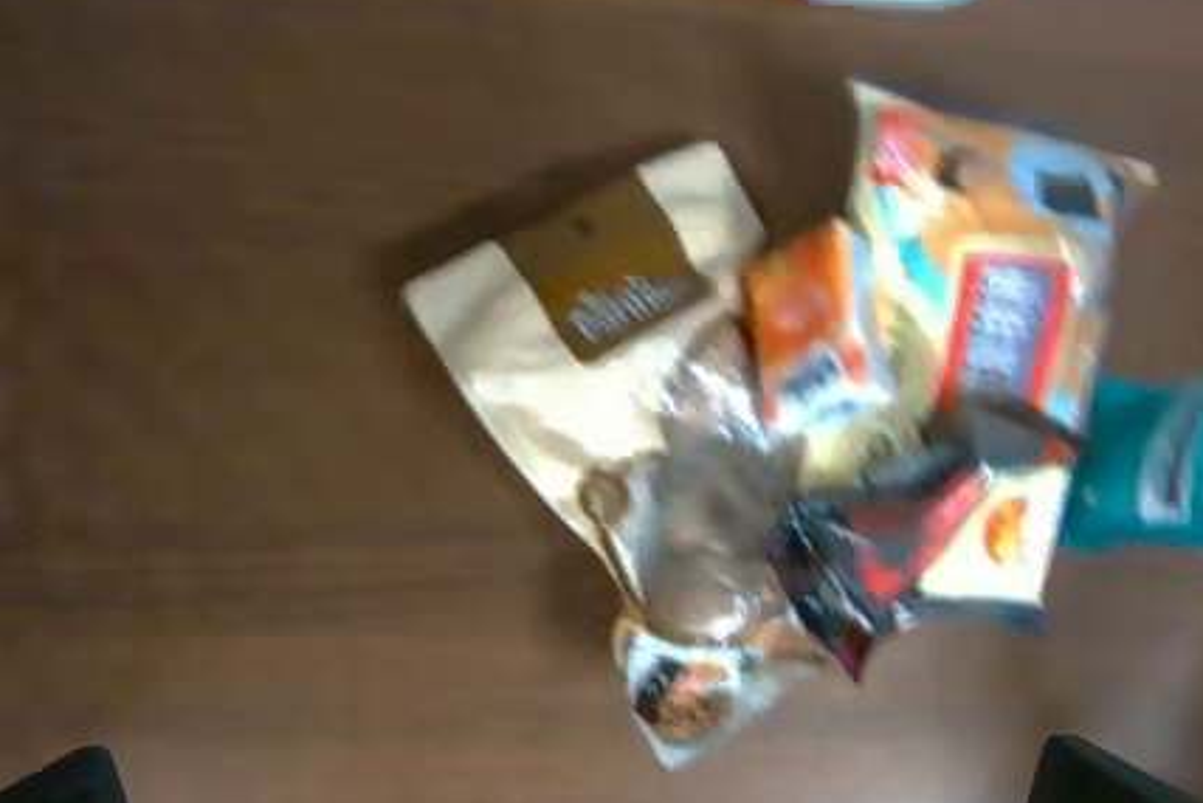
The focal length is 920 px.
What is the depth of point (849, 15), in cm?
42.5
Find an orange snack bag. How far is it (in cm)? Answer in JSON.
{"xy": [993, 297], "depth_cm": 37.4}
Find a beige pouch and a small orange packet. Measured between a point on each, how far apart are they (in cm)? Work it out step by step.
Beige pouch: pixel (590, 305), depth ≈ 36.4 cm
Small orange packet: pixel (812, 353), depth ≈ 35.9 cm
Offset across the image ≈ 8.9 cm
Depth offset = 36.4 − 35.9 = 0.5 cm
Distance = √(offset across the image² + depth offset²) = √(8.9² + 0.5²) = 8.9 cm
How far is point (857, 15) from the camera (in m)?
0.426
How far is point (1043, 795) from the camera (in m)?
0.093
